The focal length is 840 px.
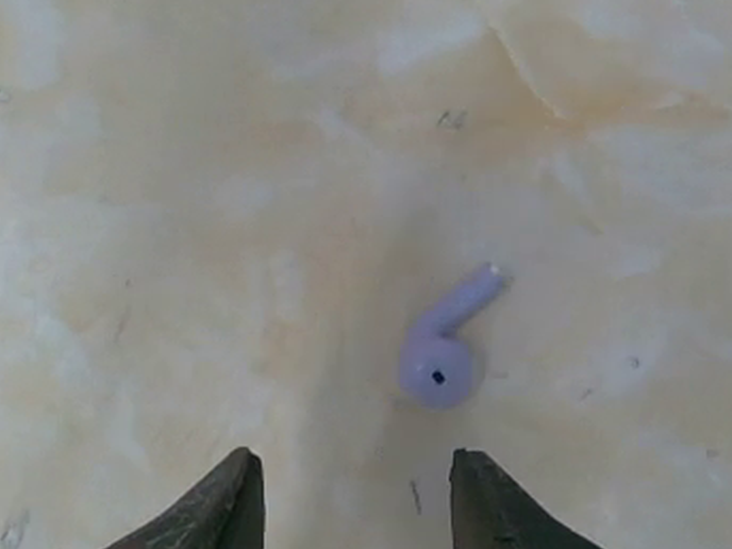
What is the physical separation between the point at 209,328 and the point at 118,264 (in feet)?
0.082

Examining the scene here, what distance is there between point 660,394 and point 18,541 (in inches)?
5.81

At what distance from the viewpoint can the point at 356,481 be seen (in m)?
0.182

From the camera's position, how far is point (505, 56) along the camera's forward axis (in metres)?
0.186

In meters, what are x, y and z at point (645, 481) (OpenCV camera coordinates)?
(0.061, 0.045, 0.178)

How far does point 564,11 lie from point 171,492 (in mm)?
137

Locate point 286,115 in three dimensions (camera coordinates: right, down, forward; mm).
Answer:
(-18, -34, 188)

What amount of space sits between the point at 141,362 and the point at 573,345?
96 mm

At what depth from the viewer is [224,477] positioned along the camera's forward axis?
0.412 feet

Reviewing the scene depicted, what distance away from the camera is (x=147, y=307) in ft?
0.613

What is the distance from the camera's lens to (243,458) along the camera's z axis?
0.137 metres

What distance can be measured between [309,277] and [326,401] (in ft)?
0.090

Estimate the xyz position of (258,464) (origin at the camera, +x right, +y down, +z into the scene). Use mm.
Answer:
(-18, 33, 140)

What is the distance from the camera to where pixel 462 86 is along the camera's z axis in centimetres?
18.6

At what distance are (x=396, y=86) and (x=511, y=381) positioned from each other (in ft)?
0.228

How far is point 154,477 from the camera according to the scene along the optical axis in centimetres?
18.4

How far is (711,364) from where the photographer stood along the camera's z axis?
0.587ft

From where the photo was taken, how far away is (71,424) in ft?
0.610
